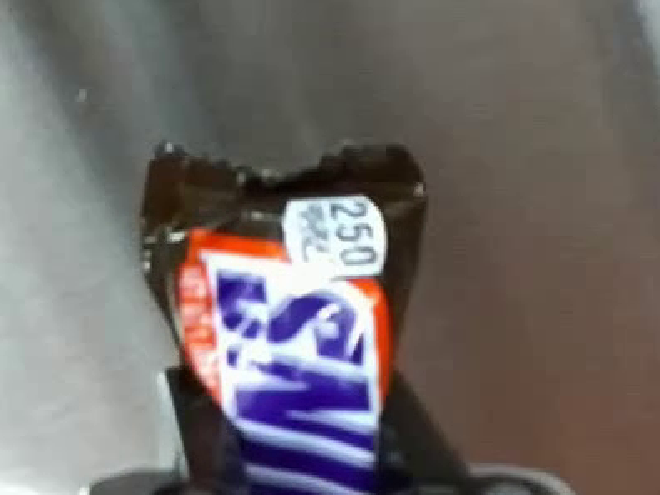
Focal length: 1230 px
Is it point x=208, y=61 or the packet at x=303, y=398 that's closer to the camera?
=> The packet at x=303, y=398.
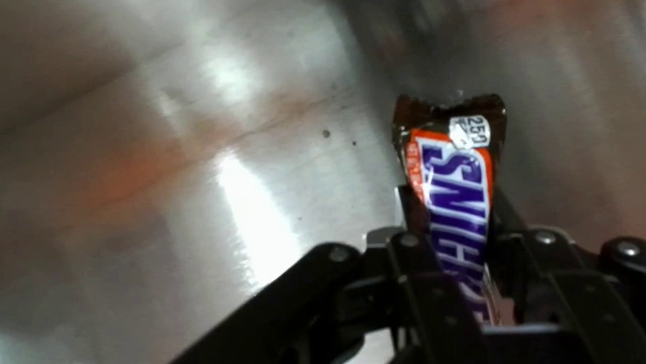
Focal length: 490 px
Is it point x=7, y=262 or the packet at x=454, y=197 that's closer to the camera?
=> The packet at x=454, y=197.
